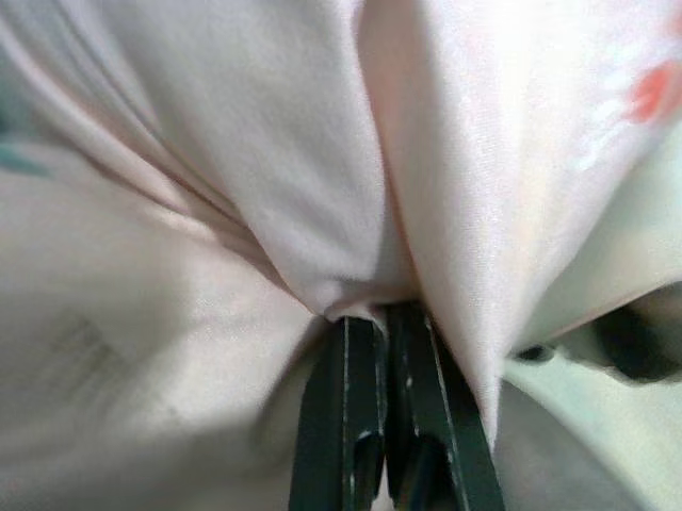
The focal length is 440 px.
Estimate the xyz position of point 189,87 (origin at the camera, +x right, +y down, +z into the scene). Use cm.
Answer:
(-2.4, -2.6, 6.6)

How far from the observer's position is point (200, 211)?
0.293 feet

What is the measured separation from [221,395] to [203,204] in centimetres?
3.8

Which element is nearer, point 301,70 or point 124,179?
point 301,70

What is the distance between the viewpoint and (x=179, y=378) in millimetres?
76

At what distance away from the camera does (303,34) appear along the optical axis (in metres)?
0.061

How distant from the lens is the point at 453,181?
0.209 feet

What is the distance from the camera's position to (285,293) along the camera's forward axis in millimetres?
94

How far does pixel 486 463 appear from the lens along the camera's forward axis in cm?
6.3

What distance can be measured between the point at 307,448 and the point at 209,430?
0.82 inches

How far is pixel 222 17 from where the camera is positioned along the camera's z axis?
6.5cm

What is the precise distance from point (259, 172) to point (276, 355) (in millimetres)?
37

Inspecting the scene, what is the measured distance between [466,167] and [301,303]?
0.157 feet

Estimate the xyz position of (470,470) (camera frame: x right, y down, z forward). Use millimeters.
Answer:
(18, 31, 62)

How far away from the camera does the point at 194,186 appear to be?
0.085m

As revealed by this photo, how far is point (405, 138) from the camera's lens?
63mm

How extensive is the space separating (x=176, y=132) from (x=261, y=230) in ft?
0.073

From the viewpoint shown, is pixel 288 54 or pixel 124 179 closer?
pixel 288 54

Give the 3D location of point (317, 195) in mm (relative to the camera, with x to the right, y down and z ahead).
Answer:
(-5, -10, 74)

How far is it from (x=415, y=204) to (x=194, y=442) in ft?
0.185
